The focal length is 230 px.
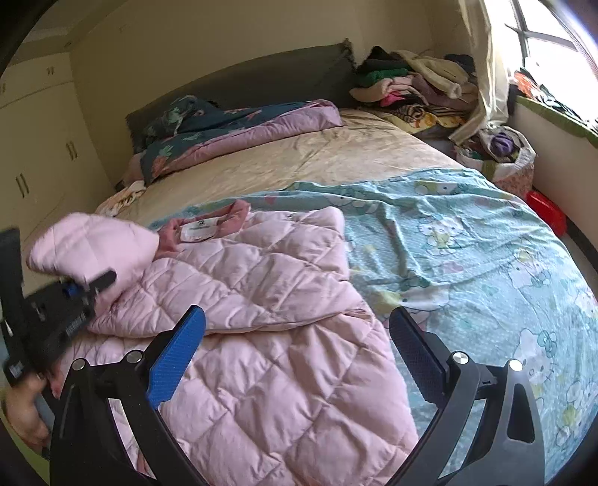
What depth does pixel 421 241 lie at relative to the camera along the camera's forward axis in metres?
0.324

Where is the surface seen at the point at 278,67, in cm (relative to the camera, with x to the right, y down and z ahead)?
(-15.2, -143.8, 144.9)

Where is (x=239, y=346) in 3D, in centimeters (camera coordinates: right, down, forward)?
(-6.3, 11.0, 22.5)

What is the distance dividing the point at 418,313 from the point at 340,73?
1.926 meters

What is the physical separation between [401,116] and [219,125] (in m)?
1.126

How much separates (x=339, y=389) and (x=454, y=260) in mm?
241

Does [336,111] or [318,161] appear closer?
[318,161]

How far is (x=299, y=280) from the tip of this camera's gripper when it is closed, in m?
0.128

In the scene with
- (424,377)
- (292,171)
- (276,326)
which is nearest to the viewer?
(424,377)

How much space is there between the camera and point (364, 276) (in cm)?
29.3

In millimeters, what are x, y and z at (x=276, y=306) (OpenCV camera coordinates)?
(-22, 65, 237)

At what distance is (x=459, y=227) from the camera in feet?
1.067

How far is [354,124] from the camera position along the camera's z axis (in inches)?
40.28

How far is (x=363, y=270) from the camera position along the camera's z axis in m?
0.307

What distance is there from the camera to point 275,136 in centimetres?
105.8

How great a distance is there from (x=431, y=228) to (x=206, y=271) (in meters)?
0.361

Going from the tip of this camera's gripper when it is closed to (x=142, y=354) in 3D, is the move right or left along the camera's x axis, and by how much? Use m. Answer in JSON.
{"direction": "left", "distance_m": 0.061}

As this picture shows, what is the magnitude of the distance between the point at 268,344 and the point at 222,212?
1.129ft

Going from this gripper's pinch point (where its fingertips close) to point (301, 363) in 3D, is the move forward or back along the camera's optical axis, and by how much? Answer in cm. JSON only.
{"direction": "forward", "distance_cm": 6.7}

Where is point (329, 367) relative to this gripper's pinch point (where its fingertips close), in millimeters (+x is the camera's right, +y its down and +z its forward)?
(27, 73, 55)

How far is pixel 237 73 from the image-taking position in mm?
1463

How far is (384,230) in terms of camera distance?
0.365 meters

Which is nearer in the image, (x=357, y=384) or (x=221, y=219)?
(x=357, y=384)

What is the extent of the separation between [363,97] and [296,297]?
1.691 metres

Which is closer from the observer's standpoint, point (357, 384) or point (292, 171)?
point (357, 384)

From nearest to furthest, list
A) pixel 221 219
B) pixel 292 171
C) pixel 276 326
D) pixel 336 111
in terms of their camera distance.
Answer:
pixel 276 326 → pixel 221 219 → pixel 292 171 → pixel 336 111

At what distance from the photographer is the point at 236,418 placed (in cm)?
15.9
